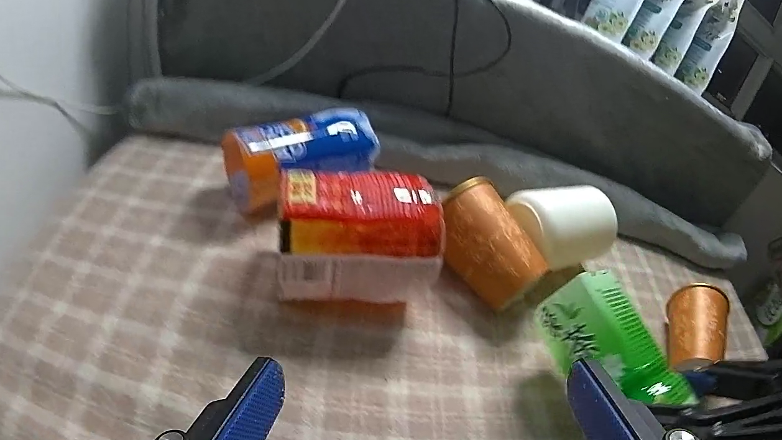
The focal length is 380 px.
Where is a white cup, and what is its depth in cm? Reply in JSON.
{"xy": [569, 221], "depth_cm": 29.3}
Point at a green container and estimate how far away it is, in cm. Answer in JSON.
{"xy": [587, 320], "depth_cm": 20.5}
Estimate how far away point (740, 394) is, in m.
0.165
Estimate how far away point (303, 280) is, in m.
0.204
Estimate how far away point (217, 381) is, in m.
0.185
